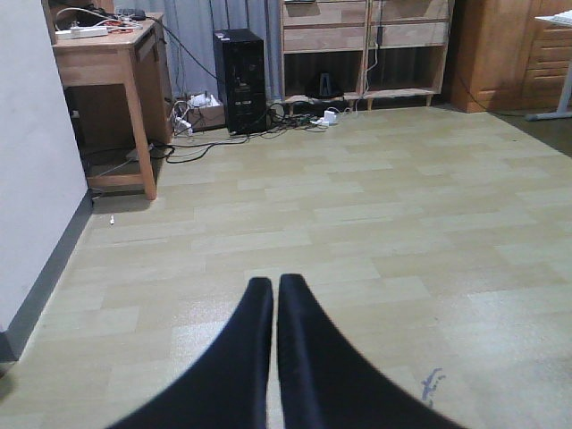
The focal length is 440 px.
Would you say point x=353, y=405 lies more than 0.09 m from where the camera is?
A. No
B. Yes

A. No

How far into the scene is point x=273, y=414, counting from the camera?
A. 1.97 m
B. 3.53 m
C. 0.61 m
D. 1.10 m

D. 1.10 m

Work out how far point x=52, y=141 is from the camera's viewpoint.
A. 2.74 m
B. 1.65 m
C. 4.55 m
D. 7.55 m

B. 1.65 m

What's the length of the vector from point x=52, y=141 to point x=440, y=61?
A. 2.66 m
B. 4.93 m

A. 2.66 m

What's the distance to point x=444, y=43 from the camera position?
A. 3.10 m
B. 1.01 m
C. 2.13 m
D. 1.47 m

A. 3.10 m

